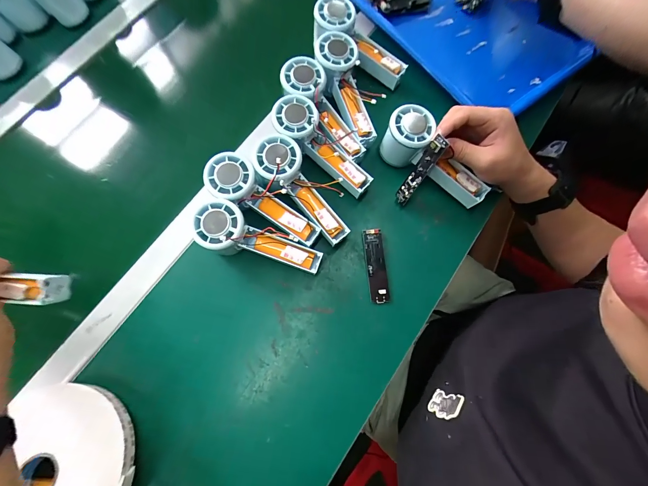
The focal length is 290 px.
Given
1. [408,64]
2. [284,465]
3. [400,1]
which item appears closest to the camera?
[284,465]

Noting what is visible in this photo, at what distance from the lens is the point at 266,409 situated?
0.32 m

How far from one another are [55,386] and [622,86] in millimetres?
960

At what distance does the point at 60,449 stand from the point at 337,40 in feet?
1.84

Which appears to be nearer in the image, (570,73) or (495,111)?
(495,111)

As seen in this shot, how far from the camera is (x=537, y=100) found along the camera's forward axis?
396 millimetres

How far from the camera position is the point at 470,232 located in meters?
0.38

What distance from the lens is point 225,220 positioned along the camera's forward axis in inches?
12.37

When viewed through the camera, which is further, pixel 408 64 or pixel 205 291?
pixel 408 64

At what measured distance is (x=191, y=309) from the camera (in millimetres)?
362

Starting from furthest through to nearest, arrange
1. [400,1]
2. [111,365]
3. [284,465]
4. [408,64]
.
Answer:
1. [400,1]
2. [408,64]
3. [111,365]
4. [284,465]

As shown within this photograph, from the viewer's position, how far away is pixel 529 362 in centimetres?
21.1

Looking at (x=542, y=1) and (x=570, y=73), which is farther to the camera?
(x=570, y=73)

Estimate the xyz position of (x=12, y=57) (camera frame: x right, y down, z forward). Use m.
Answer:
(-0.486, -0.291, 0.446)

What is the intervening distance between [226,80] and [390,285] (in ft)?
2.96

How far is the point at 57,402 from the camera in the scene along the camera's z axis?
0.30m

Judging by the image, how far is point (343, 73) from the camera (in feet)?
1.25

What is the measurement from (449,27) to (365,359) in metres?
0.53

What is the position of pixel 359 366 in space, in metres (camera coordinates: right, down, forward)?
(0.041, 0.145, 0.334)

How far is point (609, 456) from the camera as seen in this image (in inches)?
5.26

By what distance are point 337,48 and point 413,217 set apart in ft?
0.80

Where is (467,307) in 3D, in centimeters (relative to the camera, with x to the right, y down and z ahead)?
(24.0, 10.8, 47.7)

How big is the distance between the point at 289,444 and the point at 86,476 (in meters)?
0.20
